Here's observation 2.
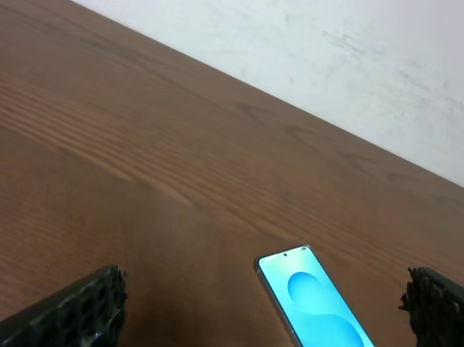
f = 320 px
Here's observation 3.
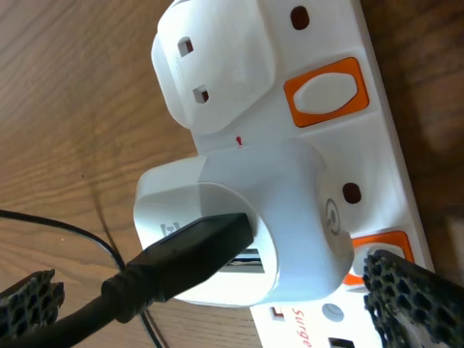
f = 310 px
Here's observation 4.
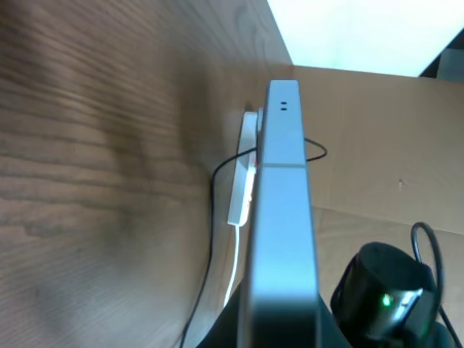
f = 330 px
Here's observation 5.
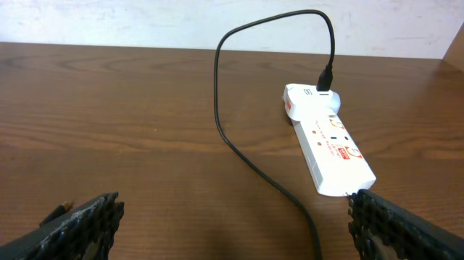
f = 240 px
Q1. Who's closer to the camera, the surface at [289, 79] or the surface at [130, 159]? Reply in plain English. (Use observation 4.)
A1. Weighing the surface at [289, 79] against the surface at [130, 159] for camera distance, the nearer is the surface at [130, 159].

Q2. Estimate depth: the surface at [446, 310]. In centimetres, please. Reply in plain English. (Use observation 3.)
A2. The z-distance from the camera to the surface at [446, 310] is 7.2 cm.

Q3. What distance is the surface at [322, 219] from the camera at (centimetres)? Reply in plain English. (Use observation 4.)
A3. The distance between the lens and the surface at [322, 219] is 96.4 cm.

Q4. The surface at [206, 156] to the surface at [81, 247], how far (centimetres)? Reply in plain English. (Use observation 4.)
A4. The distance of the surface at [206, 156] from the surface at [81, 247] is about 22.7 cm.

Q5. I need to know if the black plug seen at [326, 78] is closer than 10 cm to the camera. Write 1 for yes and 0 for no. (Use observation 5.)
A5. 0

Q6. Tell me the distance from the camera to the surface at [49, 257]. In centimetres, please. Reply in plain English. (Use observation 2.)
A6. The surface at [49, 257] sits 23.5 cm from the camera.

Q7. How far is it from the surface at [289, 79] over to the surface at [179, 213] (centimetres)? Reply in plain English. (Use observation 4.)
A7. The direct distance between the surface at [289, 79] and the surface at [179, 213] works out to 66.6 cm.

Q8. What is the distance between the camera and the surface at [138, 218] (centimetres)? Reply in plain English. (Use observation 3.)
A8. The surface at [138, 218] appears at a camera distance of 10.5 cm.

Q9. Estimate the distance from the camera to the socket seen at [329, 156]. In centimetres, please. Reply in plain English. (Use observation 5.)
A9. The distance from the camera to the socket seen at [329, 156] is 25.7 cm.

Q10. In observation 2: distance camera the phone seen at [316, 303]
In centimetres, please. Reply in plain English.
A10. The estimated depth of the phone seen at [316, 303] from the camera is 27.1 cm.

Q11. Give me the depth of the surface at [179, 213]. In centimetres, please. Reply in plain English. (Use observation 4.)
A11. Along the camera's viewing axis, the surface at [179, 213] is 41.1 cm out.

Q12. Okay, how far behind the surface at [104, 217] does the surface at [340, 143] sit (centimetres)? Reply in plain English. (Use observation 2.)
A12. Relative to the camera, the surface at [340, 143] is deeper than the surface at [104, 217] by 27.8 cm.

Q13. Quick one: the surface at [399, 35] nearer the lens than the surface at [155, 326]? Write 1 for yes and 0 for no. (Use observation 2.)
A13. 0

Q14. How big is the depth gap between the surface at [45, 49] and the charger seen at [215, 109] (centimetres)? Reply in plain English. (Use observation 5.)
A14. Seen from the camera, the surface at [45, 49] lies further off than the charger seen at [215, 109] by about 18.8 cm.

